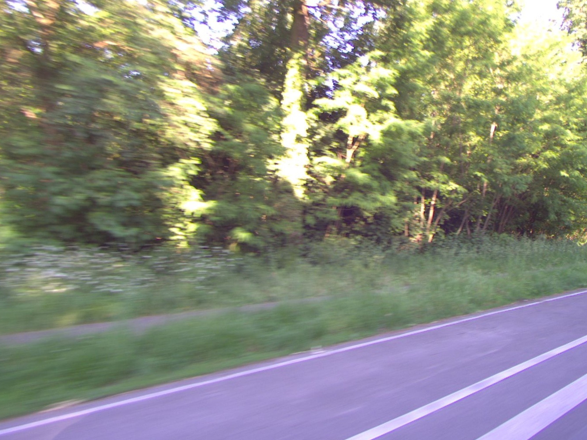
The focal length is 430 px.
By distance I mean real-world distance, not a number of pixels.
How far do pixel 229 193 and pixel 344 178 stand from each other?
4.22 meters

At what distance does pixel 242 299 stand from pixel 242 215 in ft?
13.1

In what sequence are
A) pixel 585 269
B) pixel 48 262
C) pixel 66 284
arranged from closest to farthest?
pixel 66 284 < pixel 48 262 < pixel 585 269

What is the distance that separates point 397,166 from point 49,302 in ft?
37.4

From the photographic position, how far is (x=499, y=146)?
16.5 m

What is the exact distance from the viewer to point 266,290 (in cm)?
1028

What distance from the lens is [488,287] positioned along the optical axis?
940 centimetres

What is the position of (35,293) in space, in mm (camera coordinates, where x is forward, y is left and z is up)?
(7667, 4403, -1207)

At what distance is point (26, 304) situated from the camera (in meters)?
7.36

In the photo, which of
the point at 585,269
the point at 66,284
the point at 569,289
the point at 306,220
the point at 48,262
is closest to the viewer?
the point at 66,284

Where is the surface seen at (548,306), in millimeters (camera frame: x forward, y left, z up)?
(8293, -5095, -1660)

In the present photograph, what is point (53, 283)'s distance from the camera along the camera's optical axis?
783 centimetres

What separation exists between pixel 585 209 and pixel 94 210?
1019 inches

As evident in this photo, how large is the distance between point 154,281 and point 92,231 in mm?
1774

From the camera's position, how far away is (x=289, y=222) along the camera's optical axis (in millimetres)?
14741

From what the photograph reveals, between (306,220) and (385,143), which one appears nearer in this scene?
(385,143)

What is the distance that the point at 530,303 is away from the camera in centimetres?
861

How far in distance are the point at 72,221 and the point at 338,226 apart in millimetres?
9304

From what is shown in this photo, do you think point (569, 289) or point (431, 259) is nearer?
point (569, 289)

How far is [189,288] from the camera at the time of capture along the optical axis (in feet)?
30.0

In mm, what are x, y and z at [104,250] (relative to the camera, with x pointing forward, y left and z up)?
(10493, 4439, -690)

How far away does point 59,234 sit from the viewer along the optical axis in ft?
31.9

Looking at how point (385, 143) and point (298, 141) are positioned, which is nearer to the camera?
point (385, 143)
